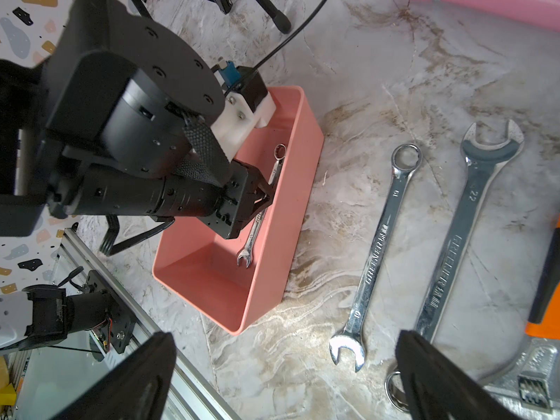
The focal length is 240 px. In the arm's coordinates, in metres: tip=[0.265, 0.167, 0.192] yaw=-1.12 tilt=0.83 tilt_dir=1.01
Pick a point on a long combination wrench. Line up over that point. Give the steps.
Long combination wrench: at (486, 159)
Going straight down, the gripper lands at: (373, 294)
Error right in the picture: about 0.107 m
Error up in the picture: about 0.115 m
Picture right, in the arm's axes = (cos(yaw), sin(yaw)) = (cos(-1.12), sin(-1.12)) = (0.436, -0.900)
Picture up, in the arm's axes = (-sin(yaw), cos(yaw)) = (0.900, 0.436)
Move = error right * picture right + error up * picture up = 0.107 * (0.436, -0.900) + 0.115 * (0.900, 0.436) = (0.150, -0.046) m
Target = tip + move = (0.265, 0.167) + (0.150, -0.046) = (0.415, 0.121) m
Distance to move = sqrt(0.150^2 + (-0.046)^2) = 0.157 m
Lined up already (within 0.02 m)? 0.157 >= 0.02, so no
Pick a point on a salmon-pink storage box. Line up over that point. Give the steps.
Salmon-pink storage box: at (234, 293)
Going straight down, the gripper lands at: (373, 294)
Error right in the picture: about -0.171 m
Error up in the picture: about -0.008 m
Picture right, in the arm's axes = (cos(yaw), sin(yaw)) = (cos(-1.12), sin(-1.12)) = (0.436, -0.900)
Picture up, in the arm's axes = (-sin(yaw), cos(yaw)) = (0.900, 0.436)
Move = error right * picture right + error up * picture up = -0.171 * (0.436, -0.900) + (-0.008) * (0.900, 0.436) = (-0.082, 0.150) m
Target = tip + move = (0.265, 0.167) + (-0.082, 0.150) = (0.183, 0.317) m
Distance to move = sqrt((-0.082)^2 + 0.150^2) = 0.171 m
Lined up already (within 0.02 m)? 0.171 >= 0.02, so no
